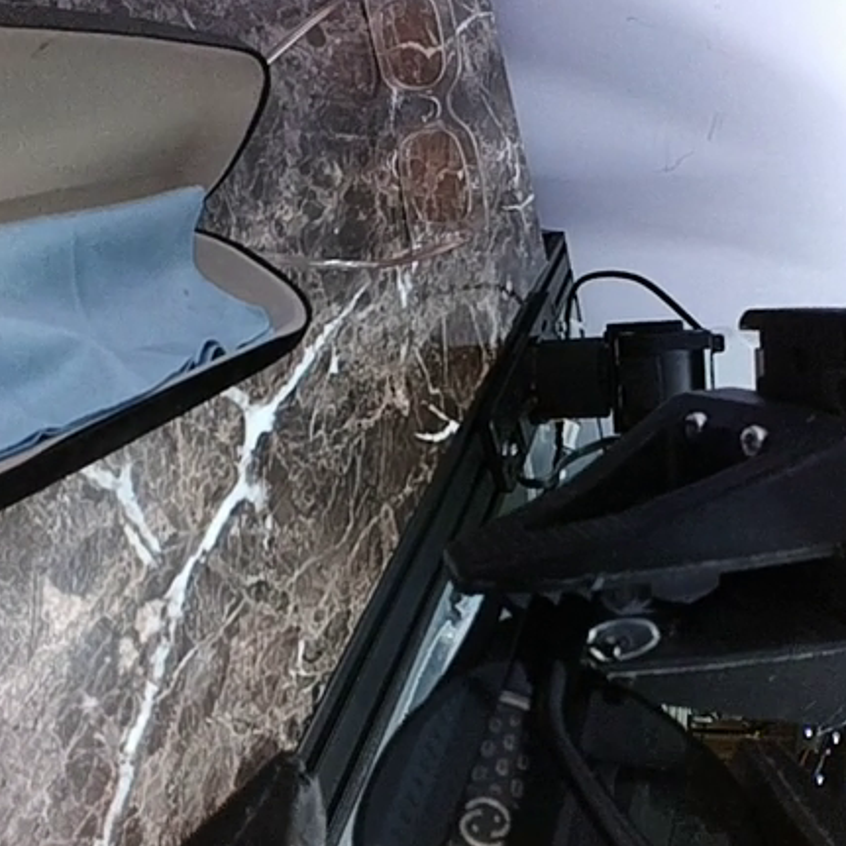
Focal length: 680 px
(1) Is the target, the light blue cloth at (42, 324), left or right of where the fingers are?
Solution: left
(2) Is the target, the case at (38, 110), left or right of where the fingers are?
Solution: left
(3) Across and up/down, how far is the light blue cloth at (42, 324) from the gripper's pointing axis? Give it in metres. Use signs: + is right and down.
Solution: [-0.102, -0.059]
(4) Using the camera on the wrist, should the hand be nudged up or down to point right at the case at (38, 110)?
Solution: up
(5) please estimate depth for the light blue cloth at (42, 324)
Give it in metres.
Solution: 0.118
